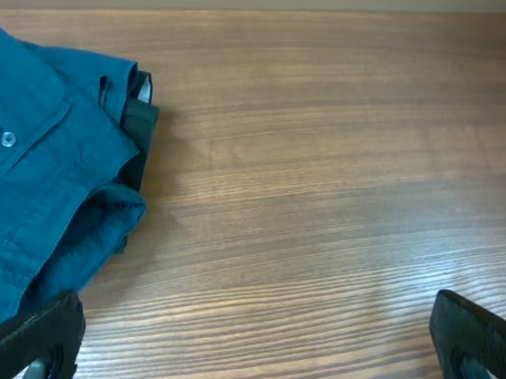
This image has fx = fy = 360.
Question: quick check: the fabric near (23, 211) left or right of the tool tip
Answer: left

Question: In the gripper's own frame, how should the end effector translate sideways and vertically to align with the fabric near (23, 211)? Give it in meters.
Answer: left 0.226 m, then down 0.105 m

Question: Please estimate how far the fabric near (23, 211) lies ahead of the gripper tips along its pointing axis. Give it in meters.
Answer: approximately 0.223 m

